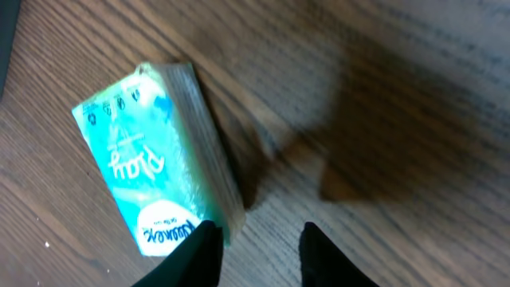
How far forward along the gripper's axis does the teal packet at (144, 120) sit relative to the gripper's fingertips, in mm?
about 18 millimeters

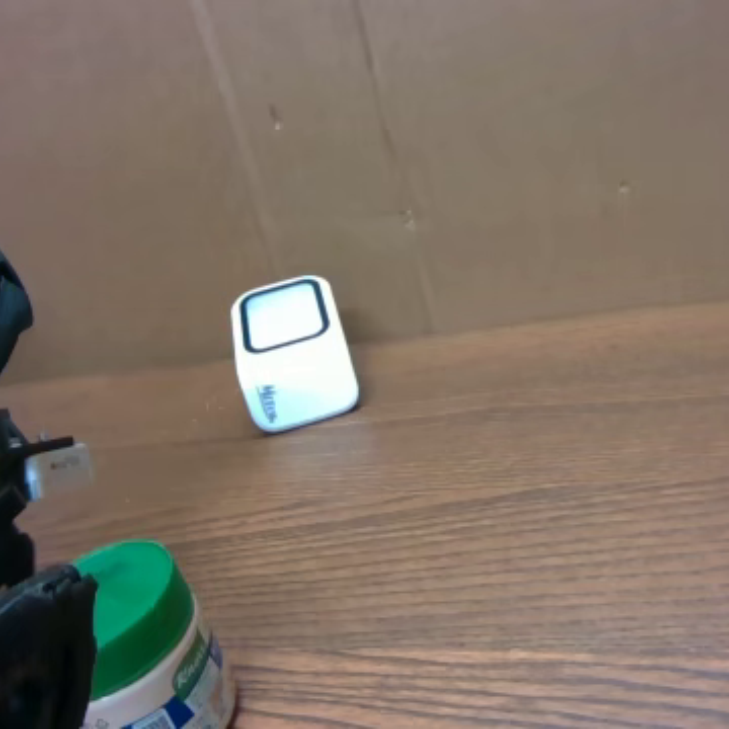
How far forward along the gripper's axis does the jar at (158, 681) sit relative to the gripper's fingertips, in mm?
about 106 millimeters

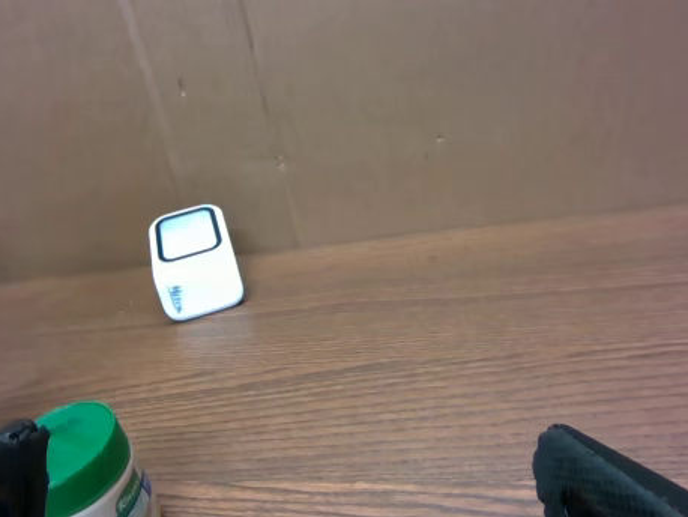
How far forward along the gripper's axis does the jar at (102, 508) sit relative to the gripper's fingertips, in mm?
about 107 millimeters

